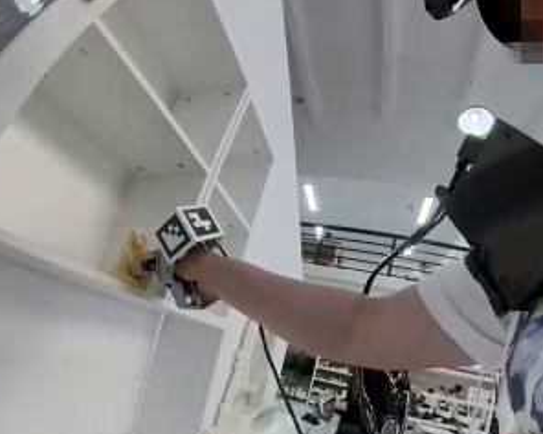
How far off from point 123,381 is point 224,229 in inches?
22.86

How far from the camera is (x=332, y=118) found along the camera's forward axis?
16.100 ft

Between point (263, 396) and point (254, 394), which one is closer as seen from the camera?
point (254, 394)

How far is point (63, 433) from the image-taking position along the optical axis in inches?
18.28

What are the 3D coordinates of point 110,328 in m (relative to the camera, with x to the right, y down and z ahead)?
(-0.453, 0.280, 0.671)

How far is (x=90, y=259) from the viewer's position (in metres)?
0.631

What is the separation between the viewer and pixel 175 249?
1.411 feet

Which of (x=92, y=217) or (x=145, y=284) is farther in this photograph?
(x=92, y=217)

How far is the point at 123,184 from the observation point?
730mm

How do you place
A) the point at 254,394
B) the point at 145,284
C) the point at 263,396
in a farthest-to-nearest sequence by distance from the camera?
the point at 263,396
the point at 254,394
the point at 145,284

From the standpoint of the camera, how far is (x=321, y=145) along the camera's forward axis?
5.187 metres

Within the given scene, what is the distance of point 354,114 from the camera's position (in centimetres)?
473.6

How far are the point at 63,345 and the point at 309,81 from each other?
4.900 m

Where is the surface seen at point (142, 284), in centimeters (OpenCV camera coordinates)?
(-25.4, 12.0, 50.9)

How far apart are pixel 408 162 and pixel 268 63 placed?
391.5 centimetres

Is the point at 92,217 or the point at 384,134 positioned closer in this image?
the point at 92,217

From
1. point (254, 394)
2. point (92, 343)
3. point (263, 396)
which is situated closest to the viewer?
point (92, 343)

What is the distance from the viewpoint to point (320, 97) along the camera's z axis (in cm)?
478.8

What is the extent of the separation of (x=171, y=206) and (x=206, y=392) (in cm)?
53.9

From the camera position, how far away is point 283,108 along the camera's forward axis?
1847 mm

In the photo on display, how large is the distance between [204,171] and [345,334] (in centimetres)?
49.8

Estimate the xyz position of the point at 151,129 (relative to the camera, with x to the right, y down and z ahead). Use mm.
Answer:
(-240, -187, 571)

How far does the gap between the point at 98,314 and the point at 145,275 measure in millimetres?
305
